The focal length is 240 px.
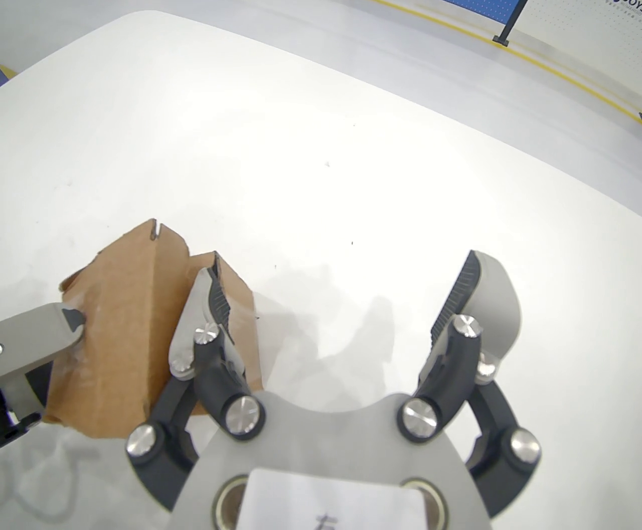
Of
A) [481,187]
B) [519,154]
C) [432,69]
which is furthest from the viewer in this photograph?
[432,69]

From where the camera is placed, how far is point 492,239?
0.265 meters

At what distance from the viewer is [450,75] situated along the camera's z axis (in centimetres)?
169.2

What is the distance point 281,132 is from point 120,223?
0.671ft

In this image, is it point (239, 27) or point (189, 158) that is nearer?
point (189, 158)

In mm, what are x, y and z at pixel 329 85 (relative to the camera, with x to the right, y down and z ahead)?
(3, -251, 358)

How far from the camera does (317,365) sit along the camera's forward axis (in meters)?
0.188

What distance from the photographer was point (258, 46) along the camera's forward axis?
0.387 meters

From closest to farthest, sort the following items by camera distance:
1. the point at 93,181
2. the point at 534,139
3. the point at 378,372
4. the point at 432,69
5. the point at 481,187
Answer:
the point at 378,372
the point at 93,181
the point at 481,187
the point at 534,139
the point at 432,69

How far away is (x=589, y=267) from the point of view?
0.266m

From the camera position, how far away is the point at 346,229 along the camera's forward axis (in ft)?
0.811

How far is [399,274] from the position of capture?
23.2cm

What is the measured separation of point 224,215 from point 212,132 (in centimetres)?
12.5

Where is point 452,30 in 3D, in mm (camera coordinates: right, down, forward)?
(1106, -1967, 2042)

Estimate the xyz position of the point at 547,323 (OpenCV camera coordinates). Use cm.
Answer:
(21.6, 7.2, 22.7)

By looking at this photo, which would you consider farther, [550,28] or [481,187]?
[550,28]

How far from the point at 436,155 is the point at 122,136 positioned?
392mm

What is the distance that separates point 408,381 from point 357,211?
16.6 centimetres

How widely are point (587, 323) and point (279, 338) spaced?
0.308 meters

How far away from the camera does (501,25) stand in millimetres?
1992

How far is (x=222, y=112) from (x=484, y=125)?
1726 mm

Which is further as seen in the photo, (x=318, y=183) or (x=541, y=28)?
(x=541, y=28)

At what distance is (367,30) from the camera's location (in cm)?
186.3
